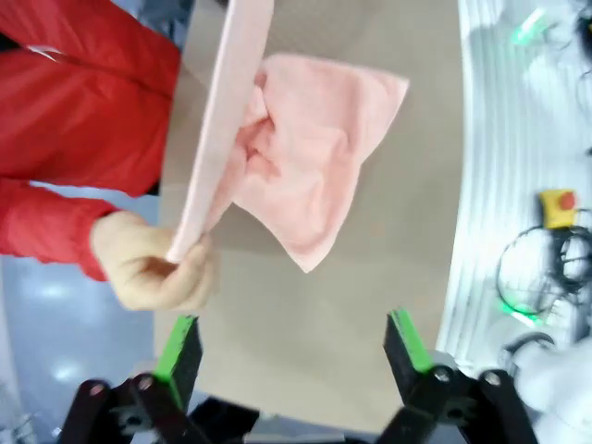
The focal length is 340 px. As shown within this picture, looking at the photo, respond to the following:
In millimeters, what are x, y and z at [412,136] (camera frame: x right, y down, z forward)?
(209, -163, 559)

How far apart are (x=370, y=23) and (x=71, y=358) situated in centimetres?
274.2

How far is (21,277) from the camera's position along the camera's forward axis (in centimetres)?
217.1

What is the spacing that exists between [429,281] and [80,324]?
2325mm

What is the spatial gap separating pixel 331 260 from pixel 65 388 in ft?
9.08

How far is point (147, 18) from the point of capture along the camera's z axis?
130.1cm

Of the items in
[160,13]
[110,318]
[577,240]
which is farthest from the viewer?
[110,318]

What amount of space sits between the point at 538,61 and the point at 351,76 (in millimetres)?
511

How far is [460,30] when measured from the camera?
0.52m

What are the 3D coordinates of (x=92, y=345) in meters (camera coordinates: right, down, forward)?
(-1.405, 0.820, 1.938)

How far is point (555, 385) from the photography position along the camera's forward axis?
369mm

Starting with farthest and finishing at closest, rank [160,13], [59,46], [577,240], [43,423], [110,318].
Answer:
[43,423] > [110,318] > [160,13] > [577,240] > [59,46]

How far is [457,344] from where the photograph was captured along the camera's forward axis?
676mm

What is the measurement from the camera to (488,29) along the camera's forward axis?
2.047ft

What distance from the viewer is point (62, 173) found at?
19.57 inches

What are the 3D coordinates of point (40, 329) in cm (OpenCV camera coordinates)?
(-212.1, 85.1, 212.6)

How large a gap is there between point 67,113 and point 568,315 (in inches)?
42.72

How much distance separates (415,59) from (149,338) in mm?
1919

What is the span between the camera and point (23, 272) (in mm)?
2159

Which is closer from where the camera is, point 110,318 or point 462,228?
point 462,228

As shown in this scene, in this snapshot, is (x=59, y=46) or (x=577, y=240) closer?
(x=59, y=46)

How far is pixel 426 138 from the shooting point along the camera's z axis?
55.2 centimetres

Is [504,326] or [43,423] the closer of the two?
[504,326]
